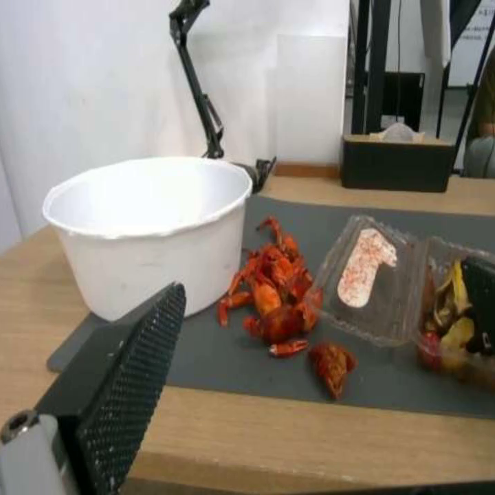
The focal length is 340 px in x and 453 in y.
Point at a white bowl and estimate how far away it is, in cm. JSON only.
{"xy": [177, 231], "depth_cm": 31.0}
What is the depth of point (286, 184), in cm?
75.2
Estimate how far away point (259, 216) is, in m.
0.590
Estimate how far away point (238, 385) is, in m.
0.296
